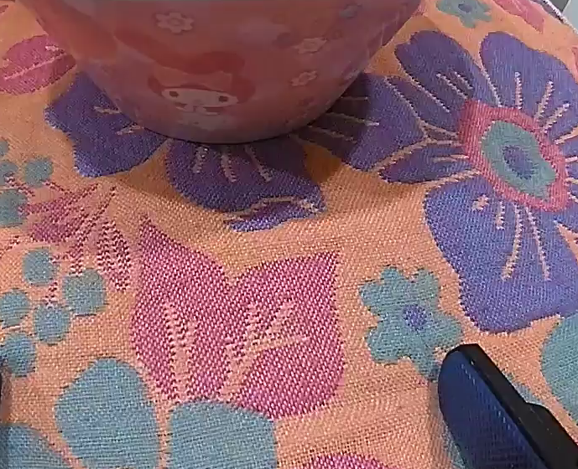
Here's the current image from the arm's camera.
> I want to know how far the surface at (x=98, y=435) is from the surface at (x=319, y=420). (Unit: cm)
4.6
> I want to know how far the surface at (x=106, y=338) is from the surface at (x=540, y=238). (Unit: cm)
11.9
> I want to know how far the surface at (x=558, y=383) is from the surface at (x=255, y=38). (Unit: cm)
10.8
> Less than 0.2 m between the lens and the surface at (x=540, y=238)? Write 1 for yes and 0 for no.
1
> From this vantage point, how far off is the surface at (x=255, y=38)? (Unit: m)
0.091
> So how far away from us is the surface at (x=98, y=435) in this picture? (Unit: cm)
9.6
